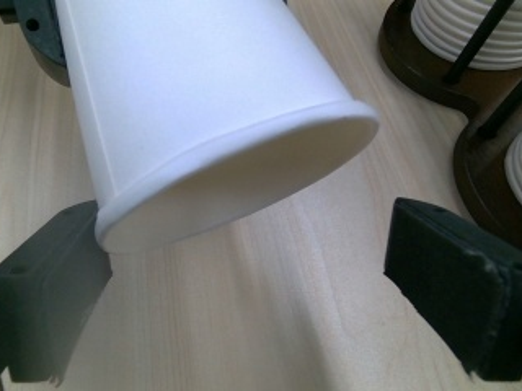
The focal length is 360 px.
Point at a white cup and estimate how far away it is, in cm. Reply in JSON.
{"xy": [221, 114], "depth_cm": 6.2}
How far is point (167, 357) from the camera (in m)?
0.149
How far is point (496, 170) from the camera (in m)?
0.165
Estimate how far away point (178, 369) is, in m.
0.146
